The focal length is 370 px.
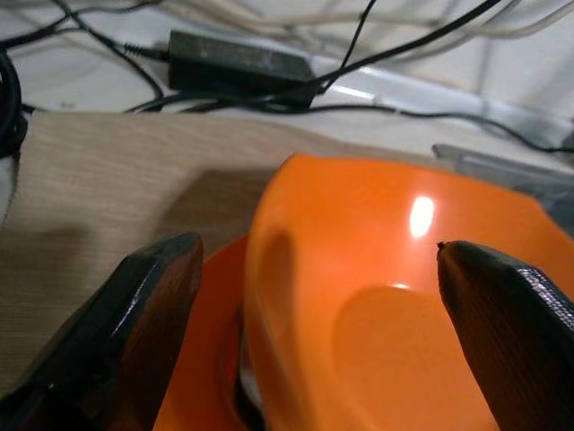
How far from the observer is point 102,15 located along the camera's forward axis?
12.18 inches

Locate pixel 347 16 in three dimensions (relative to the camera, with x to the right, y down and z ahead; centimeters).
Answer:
(5.6, -19.1, 34.1)

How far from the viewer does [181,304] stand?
0.08 metres

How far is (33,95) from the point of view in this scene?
0.25 m

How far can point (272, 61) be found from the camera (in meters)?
0.34

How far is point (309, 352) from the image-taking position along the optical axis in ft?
0.53

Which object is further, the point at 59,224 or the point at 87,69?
the point at 87,69

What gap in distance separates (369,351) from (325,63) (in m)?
0.29

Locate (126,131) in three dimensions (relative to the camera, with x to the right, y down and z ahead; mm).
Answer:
(-102, -53, 225)

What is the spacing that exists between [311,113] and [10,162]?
247 millimetres

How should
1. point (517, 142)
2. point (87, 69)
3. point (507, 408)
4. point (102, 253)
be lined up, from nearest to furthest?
point (507, 408), point (102, 253), point (87, 69), point (517, 142)

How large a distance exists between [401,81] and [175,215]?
0.32m

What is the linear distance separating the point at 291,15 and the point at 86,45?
0.18m

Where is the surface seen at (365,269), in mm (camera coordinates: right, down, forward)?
(43, 29, 201)

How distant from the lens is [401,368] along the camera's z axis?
6.96 inches

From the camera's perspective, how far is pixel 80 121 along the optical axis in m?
0.21

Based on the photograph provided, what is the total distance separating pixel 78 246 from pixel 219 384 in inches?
3.88

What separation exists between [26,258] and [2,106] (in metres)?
0.09

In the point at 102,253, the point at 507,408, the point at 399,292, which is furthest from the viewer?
the point at 399,292

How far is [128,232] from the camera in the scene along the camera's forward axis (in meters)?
0.19

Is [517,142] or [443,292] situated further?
[517,142]

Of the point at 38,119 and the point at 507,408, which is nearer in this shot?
the point at 507,408

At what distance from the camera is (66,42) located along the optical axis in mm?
300
